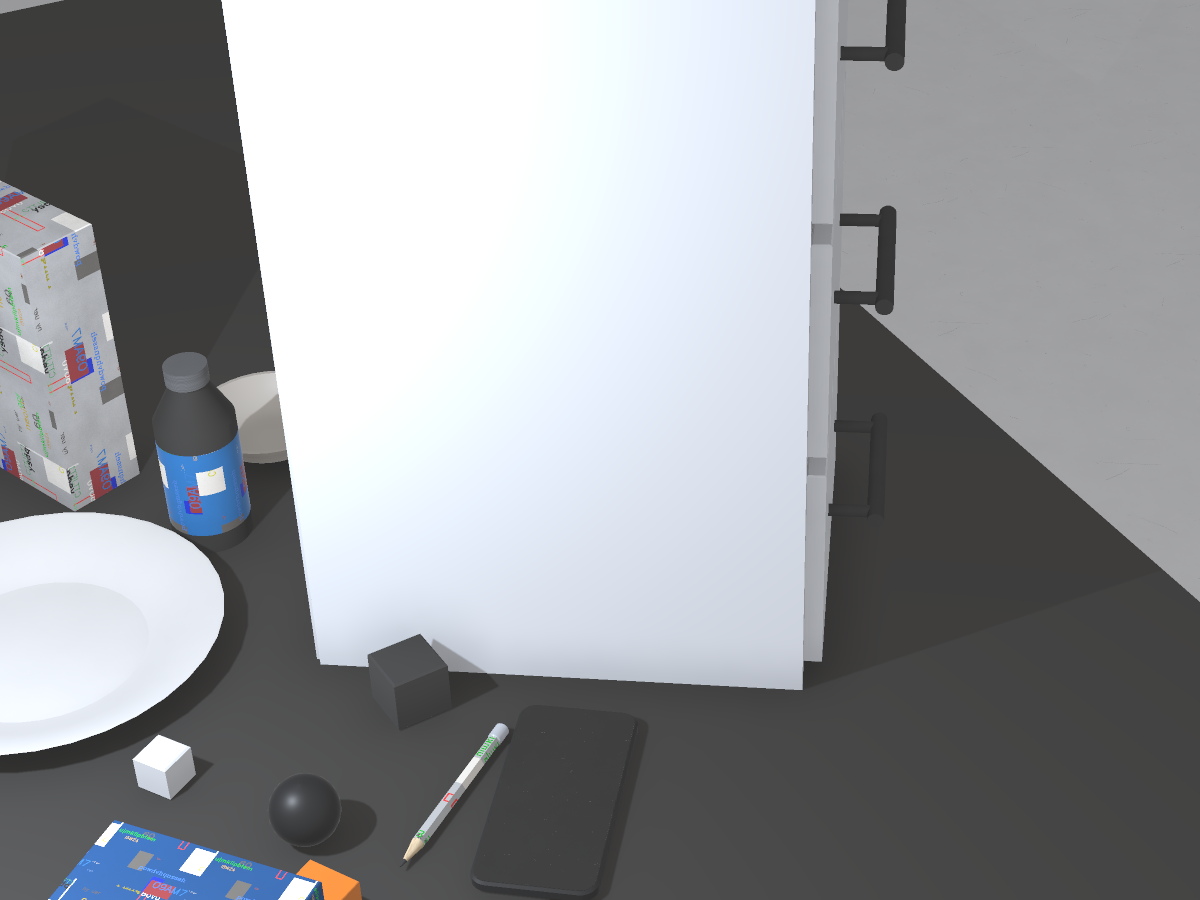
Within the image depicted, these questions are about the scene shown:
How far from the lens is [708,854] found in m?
1.29

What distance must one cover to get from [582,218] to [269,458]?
45.9 centimetres

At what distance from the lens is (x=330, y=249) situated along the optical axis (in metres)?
1.26

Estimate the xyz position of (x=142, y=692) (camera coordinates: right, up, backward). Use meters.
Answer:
(-0.289, -0.153, -1.405)

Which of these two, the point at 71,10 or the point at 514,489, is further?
the point at 71,10

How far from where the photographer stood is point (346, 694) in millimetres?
1417

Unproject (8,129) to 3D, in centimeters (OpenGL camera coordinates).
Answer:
(-55.9, 30.3, -209.8)

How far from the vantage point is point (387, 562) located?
138.6 centimetres

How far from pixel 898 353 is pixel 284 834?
66.9 centimetres

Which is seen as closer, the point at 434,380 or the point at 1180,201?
the point at 434,380

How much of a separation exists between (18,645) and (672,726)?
438 mm

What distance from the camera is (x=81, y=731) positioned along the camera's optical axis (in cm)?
136.8

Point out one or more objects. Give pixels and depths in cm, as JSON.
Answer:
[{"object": "bottle", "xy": [201, 457], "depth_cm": 149.9}, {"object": "pencil", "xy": [456, 790], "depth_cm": 132.9}]

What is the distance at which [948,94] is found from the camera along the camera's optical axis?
342.6 cm

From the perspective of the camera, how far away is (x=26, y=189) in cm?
199.7

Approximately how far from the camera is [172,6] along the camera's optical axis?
7.609ft

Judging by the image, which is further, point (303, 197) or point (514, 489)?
point (514, 489)

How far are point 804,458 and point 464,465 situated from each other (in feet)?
0.67
